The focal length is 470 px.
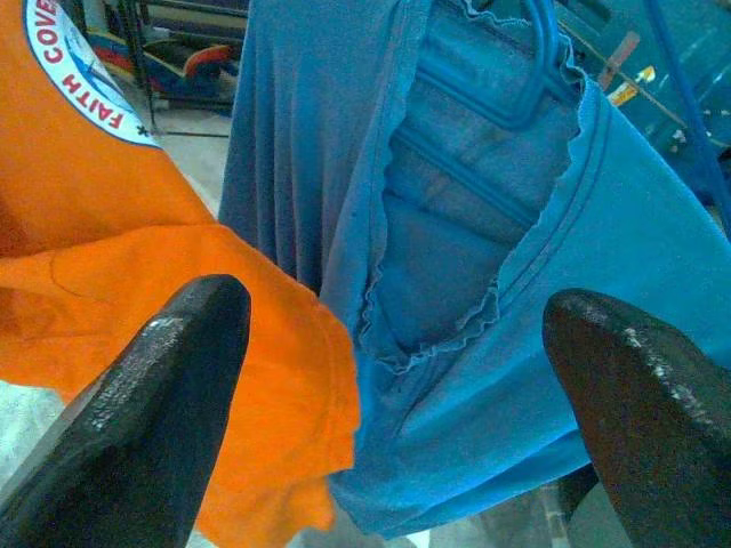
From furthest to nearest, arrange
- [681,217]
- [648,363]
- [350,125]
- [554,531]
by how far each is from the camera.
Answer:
[554,531] → [350,125] → [681,217] → [648,363]

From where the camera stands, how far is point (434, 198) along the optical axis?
0.276 metres

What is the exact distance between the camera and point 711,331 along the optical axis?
0.736 feet

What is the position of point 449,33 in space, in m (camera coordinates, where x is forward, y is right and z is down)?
(0.228, 0.041, -0.120)

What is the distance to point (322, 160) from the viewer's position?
325 millimetres

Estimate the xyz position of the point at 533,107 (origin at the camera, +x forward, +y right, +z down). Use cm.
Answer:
(22.1, 8.1, -8.0)

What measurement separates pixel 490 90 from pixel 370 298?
0.164 metres

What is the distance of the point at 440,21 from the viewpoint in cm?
22.8

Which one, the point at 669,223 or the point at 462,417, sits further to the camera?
the point at 462,417

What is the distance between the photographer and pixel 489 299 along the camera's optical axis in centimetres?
27.4

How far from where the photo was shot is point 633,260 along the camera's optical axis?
0.225 m

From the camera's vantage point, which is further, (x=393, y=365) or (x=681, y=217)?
(x=393, y=365)

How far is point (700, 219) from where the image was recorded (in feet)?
0.670

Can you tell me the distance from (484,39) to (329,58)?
9.7cm

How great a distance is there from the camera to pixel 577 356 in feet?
0.295

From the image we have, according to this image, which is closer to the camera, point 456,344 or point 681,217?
point 681,217

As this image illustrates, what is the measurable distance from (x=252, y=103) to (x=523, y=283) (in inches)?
9.38

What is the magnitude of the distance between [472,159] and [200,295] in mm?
200

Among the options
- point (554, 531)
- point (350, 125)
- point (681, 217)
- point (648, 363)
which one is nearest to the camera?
point (648, 363)

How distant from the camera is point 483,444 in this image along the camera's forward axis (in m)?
0.327

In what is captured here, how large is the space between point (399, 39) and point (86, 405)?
230 millimetres

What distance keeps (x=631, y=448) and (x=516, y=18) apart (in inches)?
8.14

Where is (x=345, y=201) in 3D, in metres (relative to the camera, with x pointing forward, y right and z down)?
(0.303, -0.015, -0.047)
